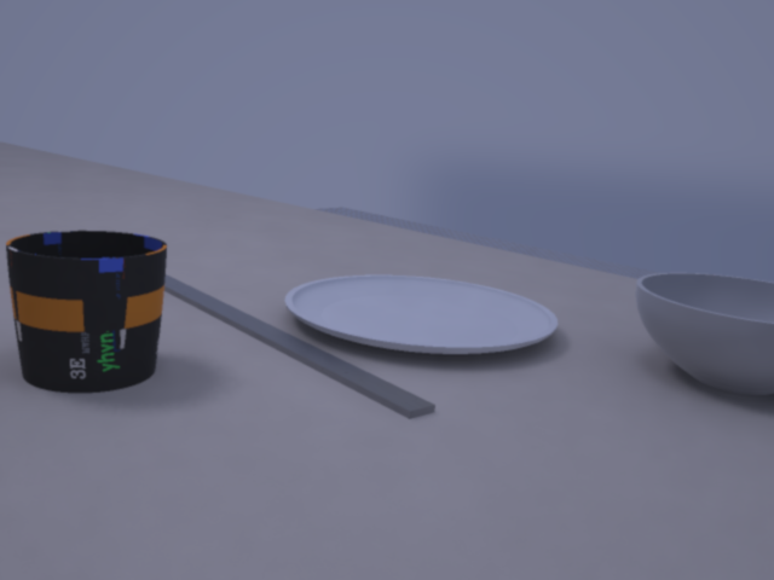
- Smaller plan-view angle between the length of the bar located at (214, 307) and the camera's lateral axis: 50°
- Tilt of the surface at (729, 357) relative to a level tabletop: 58°
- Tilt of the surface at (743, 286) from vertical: 6°
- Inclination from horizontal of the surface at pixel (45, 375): 84°
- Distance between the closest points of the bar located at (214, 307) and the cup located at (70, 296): 58 mm
